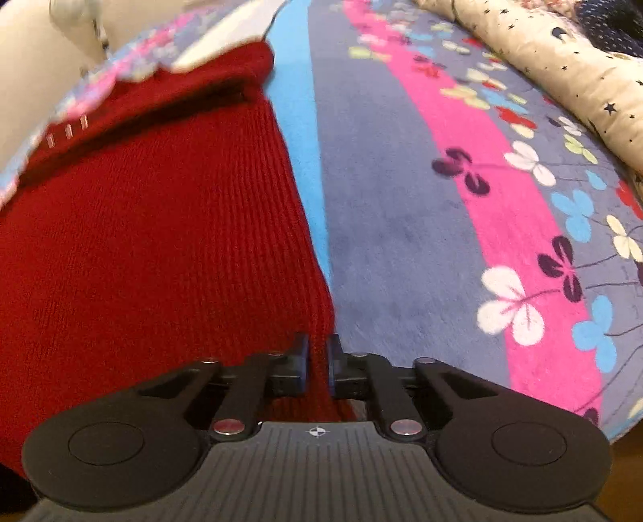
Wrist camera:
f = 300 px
### Find the distance between the blanket at (422, 201) and the camera. Give it in centimeters. Digits only.
23.4

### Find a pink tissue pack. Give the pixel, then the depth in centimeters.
No pink tissue pack in view.

